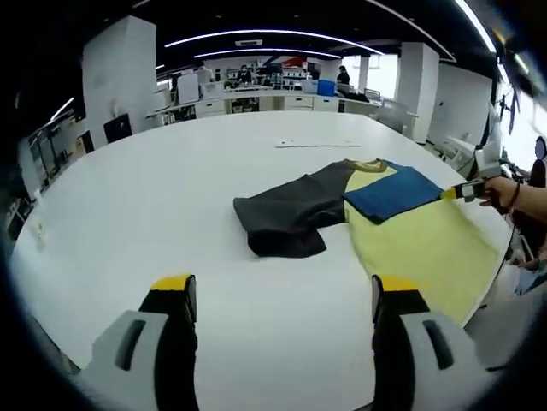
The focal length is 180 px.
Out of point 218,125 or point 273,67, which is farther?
point 273,67

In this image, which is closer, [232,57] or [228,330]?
[228,330]

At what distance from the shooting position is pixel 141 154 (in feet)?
1.735

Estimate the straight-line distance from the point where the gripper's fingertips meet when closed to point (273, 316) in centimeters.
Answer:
8.0

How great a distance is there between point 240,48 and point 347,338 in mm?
7189

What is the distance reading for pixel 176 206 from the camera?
0.974ft

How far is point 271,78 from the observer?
481.1cm

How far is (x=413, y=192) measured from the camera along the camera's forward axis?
0.339m

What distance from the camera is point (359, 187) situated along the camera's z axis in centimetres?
34.7

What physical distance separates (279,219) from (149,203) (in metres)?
0.276

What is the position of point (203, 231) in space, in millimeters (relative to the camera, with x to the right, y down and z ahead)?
(-117, 46, 253)

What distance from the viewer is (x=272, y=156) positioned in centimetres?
46.1

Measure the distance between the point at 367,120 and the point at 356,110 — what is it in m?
2.374

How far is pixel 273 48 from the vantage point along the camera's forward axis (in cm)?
474.3

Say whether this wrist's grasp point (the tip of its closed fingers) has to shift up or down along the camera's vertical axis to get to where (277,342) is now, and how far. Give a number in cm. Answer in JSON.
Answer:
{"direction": "down", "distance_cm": 8.8}

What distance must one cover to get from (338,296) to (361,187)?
0.243 metres

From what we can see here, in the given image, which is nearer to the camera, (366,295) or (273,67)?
(366,295)

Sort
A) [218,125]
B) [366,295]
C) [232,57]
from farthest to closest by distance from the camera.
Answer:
[232,57] → [218,125] → [366,295]

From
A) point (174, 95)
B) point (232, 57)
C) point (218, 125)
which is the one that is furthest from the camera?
point (232, 57)

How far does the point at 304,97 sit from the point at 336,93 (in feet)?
2.021

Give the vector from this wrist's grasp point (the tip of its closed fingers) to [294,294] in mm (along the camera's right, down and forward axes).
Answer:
(17, 53, 59)

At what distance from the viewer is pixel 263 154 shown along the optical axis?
471 mm

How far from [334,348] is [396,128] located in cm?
296.9

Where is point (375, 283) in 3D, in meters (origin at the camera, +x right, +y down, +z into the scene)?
(0.055, 0.048, 0.087)

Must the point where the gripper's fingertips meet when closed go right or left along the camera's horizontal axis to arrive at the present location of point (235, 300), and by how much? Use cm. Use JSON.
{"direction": "left", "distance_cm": 4.8}

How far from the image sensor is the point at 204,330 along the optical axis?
14.1 centimetres

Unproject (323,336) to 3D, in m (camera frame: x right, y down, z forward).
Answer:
(0.043, 0.137, 0.141)
